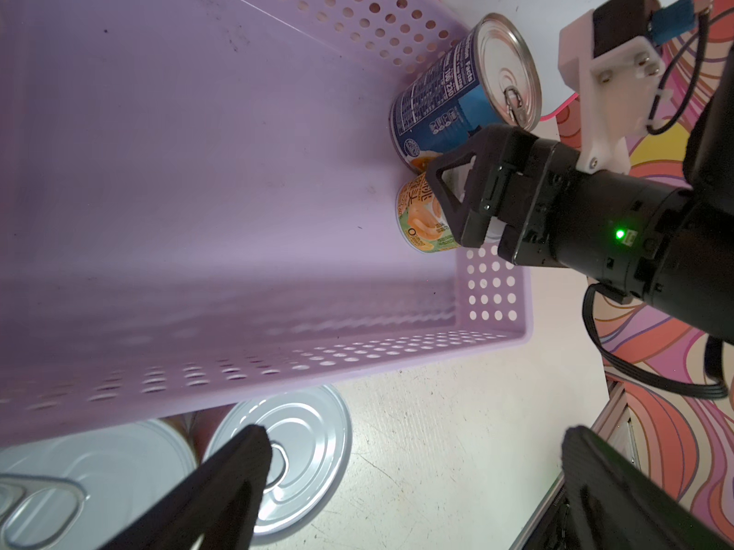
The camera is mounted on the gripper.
### if the hand moves 11 centimeters straight ahead, does it still fall short of the basket near 497,338
yes

### if the hand moves 2 centimeters straight ahead, does it still fall short of the silver-lidded can near 301,446
yes

### if the hand moves 12 centimeters straight ahead, does it still fall short of the blue-label can near 449,105
yes

### if the hand moves 10 centimeters straight ahead, does it still fall short of the peach-label can near 419,221
yes

